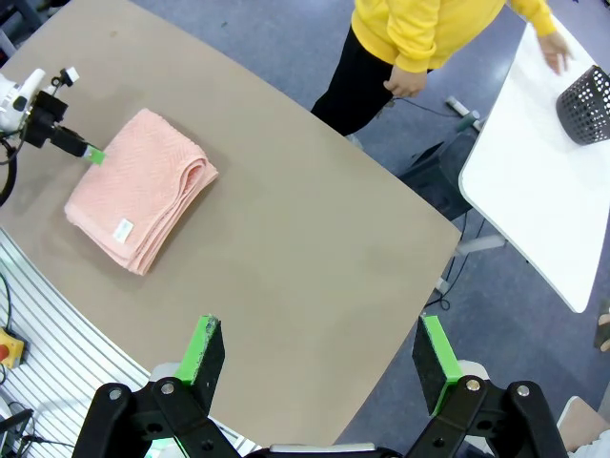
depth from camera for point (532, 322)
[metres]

1.71 m

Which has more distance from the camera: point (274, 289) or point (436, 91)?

point (436, 91)

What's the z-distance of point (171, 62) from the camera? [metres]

0.66 m

